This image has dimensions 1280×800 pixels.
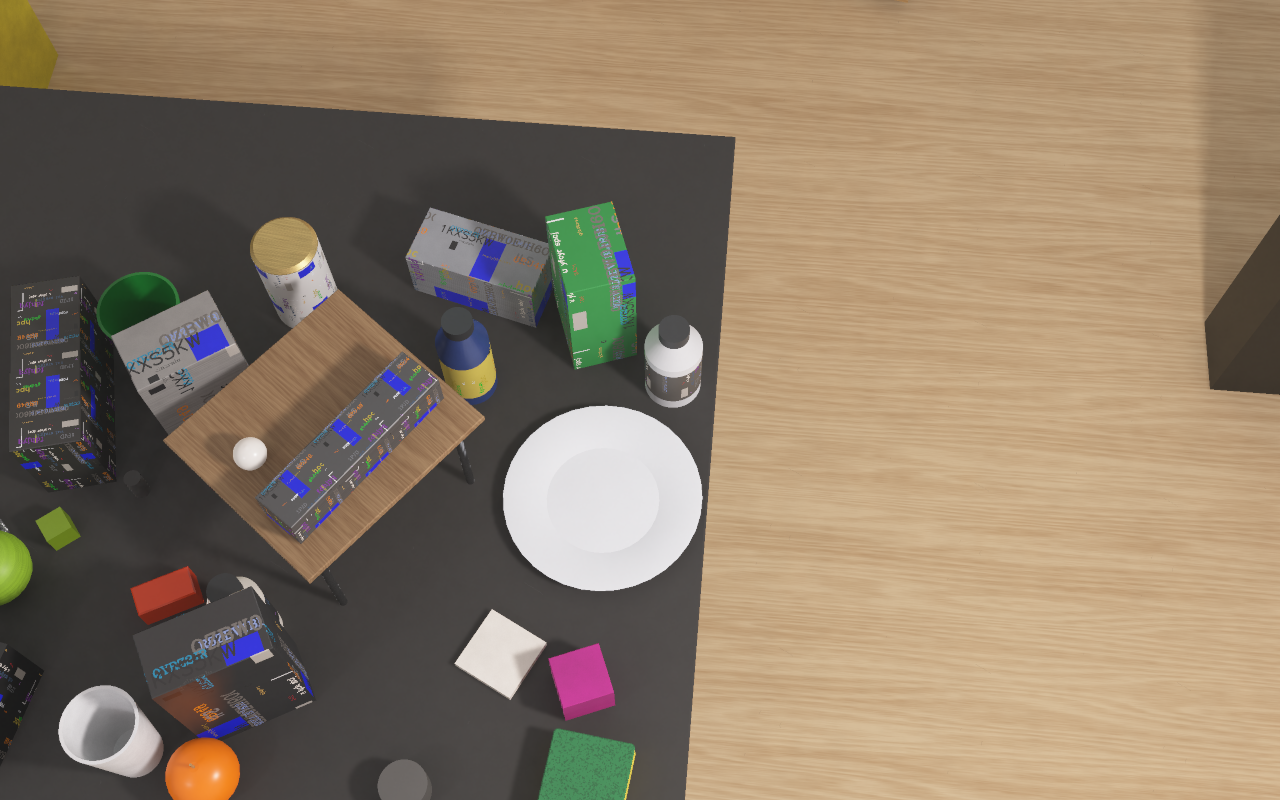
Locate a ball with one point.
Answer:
(250,453)

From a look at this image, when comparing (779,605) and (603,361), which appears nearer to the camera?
(603,361)

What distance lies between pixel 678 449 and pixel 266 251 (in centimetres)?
44.5

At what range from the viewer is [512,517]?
1.43m

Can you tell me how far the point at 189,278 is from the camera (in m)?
1.56

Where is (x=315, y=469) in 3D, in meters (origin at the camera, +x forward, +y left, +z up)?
(1.265, 0.278, -0.059)

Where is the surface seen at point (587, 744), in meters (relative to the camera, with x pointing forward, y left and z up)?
(1.314, 0.047, -0.306)

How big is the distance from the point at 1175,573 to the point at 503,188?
1.16 metres

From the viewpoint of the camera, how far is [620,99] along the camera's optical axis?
2505mm

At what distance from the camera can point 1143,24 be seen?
2564mm

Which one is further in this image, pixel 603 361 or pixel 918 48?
pixel 918 48

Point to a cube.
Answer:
[582, 681]

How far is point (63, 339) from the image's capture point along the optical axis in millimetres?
1416

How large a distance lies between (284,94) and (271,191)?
97.5 centimetres

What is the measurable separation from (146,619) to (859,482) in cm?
113.6

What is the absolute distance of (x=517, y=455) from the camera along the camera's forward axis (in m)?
1.46

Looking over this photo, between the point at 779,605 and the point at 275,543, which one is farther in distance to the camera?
the point at 779,605

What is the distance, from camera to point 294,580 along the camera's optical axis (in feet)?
4.64

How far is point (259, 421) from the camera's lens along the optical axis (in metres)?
1.33
